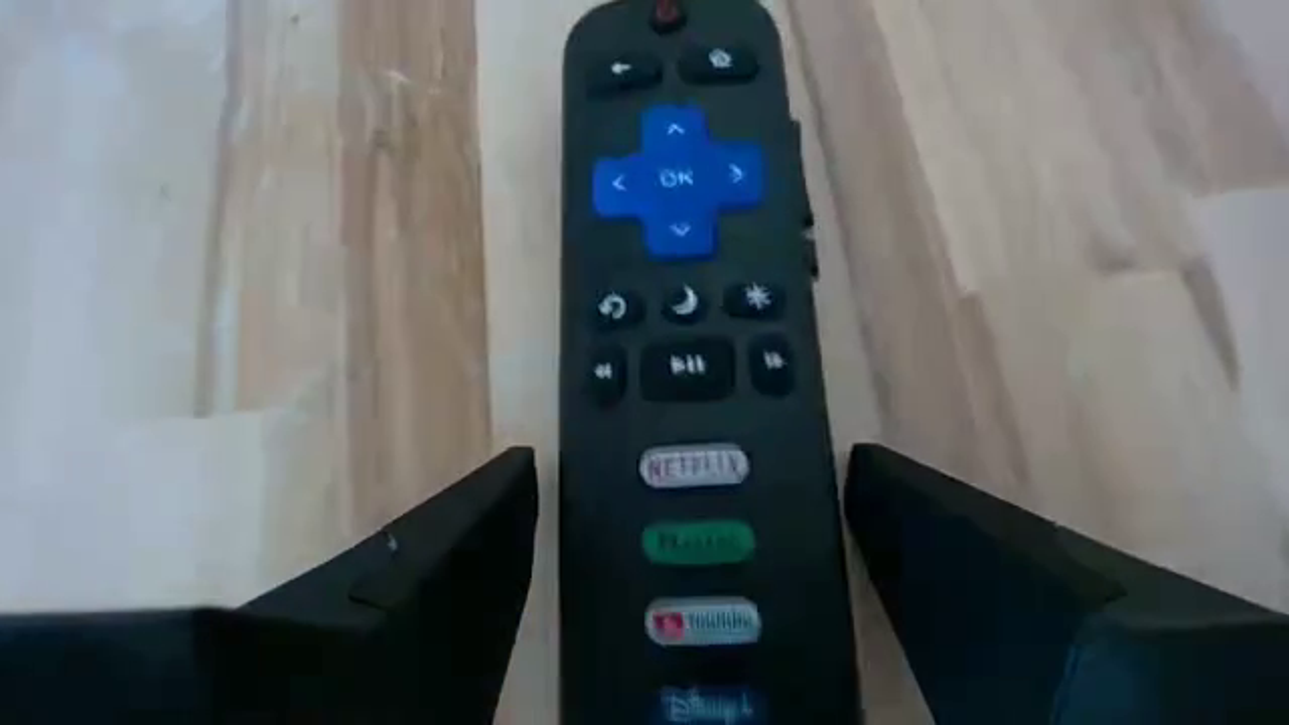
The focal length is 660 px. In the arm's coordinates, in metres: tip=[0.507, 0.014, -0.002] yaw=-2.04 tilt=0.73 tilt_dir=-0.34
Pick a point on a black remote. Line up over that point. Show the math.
Black remote: at (695, 363)
Where the gripper would land: (702, 475)
Offset right in the picture ≈ 0.000 m
Offset up in the picture ≈ 0.011 m
Picture right, in the arm's axes = (cos(yaw), sin(yaw)) = (cos(-2.04), sin(-2.04)) = (-0.452, -0.892)
Picture up, in the arm's axes = (-sin(yaw), cos(yaw)) = (0.892, -0.452)
Move = offset right × picture right + offset up × picture up = 0.000 × (-0.452, -0.892) + 0.011 × (0.892, -0.452) = (0.010, -0.005) m
New position = tip + move = (0.507, 0.014) + (0.010, -0.005) = (0.517, 0.009) m
Distance to move = √(0.010² + (-0.005)²) = 0.011 m
Already lined up (within 0.02 m)? 0.011 < 0.02, so yes
